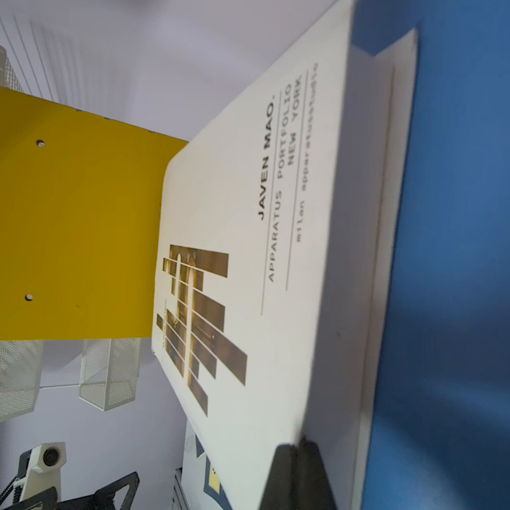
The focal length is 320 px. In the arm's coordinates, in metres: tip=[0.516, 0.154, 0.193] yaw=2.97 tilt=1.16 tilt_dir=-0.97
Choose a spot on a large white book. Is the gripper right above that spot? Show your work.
Large white book: at (281, 189)
Going straight down, the gripper lands at: (340, 450)
Error right in the image ≈ 0.001 m
Error up in the image ≈ 0.080 m
Image right, in the arm's axes = (cos(yaw), sin(yaw)) = (cos(2.97), sin(2.97)) = (-0.985, 0.171)
Image up, in the arm's axes = (-sin(yaw), cos(yaw)) = (-0.171, -0.985)
Move = error right · image right + error up · image up = 0.001 · (-0.985, 0.171) + 0.080 · (-0.171, -0.985) = (-0.015, -0.079) m
Goal = tip + move = (0.516, 0.154) + (-0.015, -0.079) = (0.501, 0.075) m
Distance to move = √((-0.015)² + (-0.079)²) = 0.080 m
Lined up (within 0.02 m)? 0.080 ≥ 0.02, so no
